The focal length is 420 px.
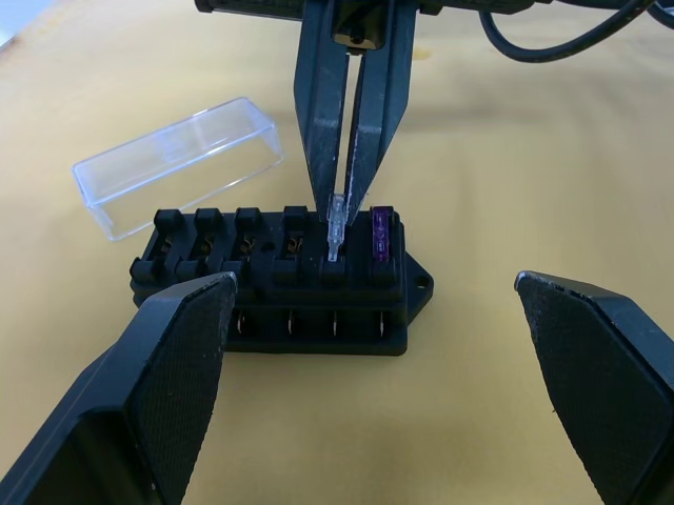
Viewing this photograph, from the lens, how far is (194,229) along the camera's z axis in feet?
0.517

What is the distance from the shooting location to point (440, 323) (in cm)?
15.5

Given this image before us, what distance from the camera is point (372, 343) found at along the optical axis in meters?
0.142

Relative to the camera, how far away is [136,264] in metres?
0.146

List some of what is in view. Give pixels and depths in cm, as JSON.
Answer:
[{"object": "seated purple fuse", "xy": [382, 234], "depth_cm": 13.7}, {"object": "fuse box", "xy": [276, 280], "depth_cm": 13.7}]

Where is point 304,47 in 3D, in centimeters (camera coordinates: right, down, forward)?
(-1.0, -6.4, 12.6)

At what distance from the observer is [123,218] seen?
20.1 centimetres

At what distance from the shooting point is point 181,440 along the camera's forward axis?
0.234ft

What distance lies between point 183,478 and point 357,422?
7.6cm

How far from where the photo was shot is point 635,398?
0.062 m

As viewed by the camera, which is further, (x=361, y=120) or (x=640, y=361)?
(x=361, y=120)

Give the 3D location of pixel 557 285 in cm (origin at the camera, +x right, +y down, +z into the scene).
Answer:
(4.7, 0.7, 8.7)

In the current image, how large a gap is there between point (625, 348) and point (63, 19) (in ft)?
1.697

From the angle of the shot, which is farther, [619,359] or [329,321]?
[329,321]

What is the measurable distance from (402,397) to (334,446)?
0.028 metres

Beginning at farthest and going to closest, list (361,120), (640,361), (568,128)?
(568,128), (361,120), (640,361)

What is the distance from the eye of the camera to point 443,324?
155 millimetres

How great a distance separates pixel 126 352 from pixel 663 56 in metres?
0.343
